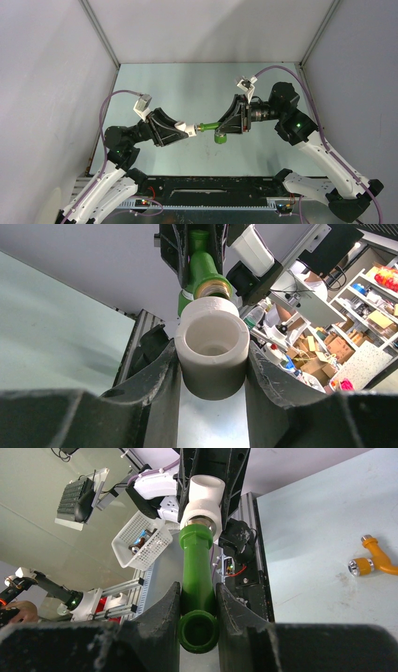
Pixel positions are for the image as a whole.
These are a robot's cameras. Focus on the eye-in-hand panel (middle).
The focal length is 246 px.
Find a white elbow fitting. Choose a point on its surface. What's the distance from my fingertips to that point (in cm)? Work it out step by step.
Where the fingertips would meet: pixel (215, 343), depth ≈ 14.9 cm
White elbow fitting: pixel (213, 342), depth ≈ 12.2 cm
Forward = object depth − fingertip depth = 12.2 − 14.9 = -2.7 cm
Right of the fingertips ≈ -0.1 cm
Down from the fingertips ≈ -0.4 cm
Straight-line distance = √(forward² + right² + down²) = √((-2.7)² + (-0.1)² + (-0.4)²) = 2.7 cm
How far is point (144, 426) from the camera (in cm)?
7.1
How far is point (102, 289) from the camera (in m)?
0.824
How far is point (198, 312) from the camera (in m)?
0.117
